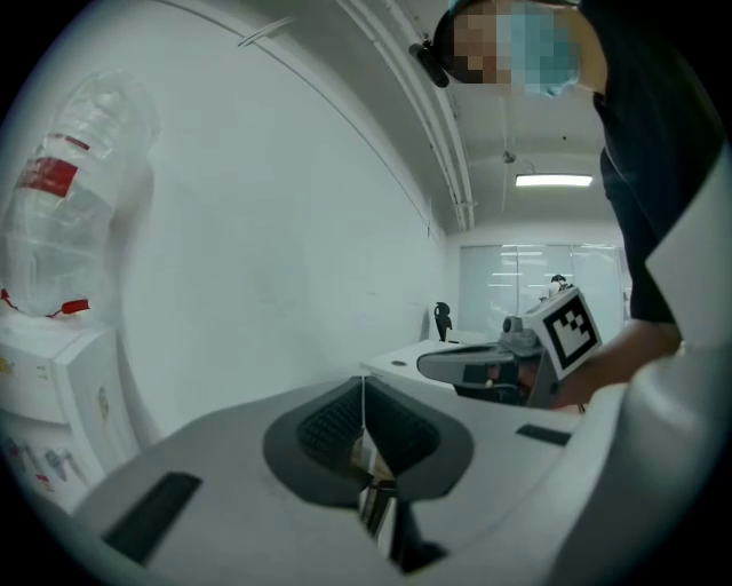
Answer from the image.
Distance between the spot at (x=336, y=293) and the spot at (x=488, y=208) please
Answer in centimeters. 365.8
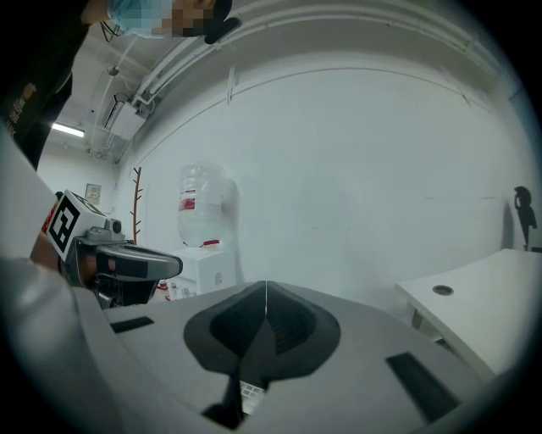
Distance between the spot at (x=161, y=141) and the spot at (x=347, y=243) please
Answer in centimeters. 219.0
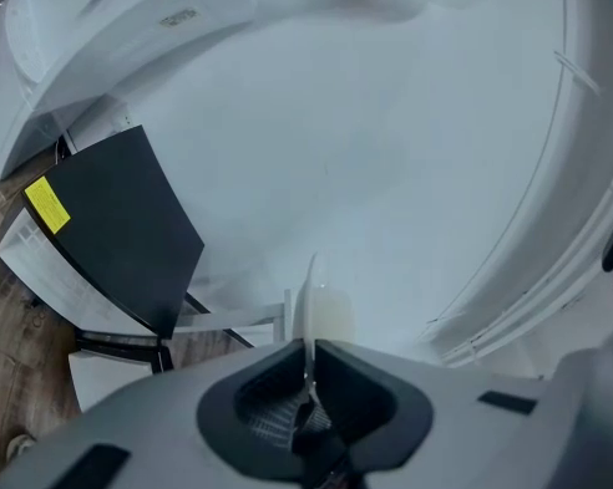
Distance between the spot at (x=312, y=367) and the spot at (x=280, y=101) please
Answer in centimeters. 55.9
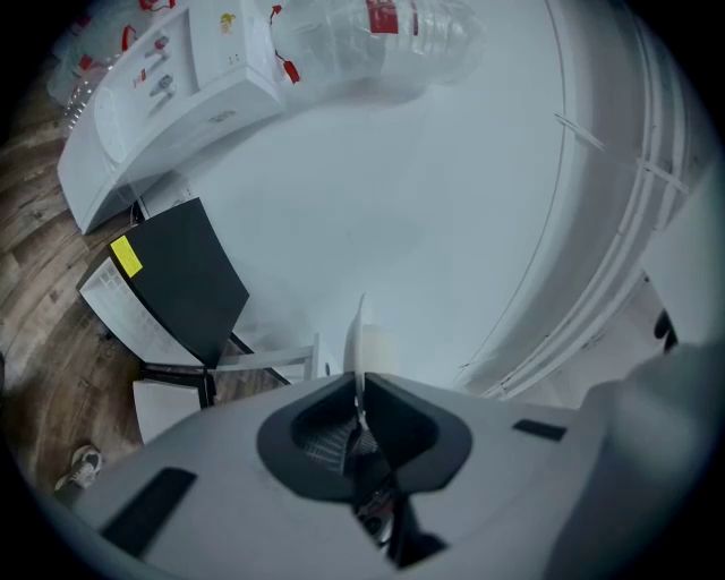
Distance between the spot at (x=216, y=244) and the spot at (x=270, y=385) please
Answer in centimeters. 117.8
